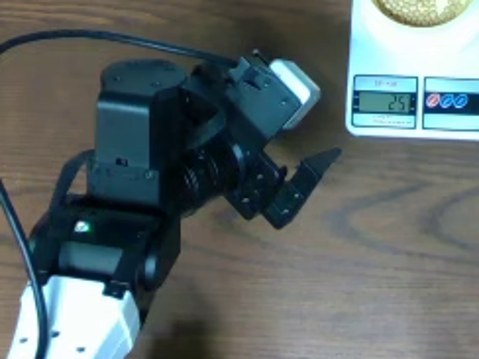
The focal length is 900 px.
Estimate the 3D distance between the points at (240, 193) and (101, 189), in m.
0.138
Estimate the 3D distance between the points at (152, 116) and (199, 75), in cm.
15.1
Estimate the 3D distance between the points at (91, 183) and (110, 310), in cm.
10.6
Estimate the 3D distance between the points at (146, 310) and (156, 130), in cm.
11.8
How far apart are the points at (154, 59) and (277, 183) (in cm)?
13.8
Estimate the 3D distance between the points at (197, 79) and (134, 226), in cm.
19.3
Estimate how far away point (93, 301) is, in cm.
53.0
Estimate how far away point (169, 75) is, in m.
0.610
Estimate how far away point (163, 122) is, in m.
0.603
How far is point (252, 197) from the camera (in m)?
0.709
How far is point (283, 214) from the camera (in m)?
0.724
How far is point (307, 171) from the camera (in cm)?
70.3
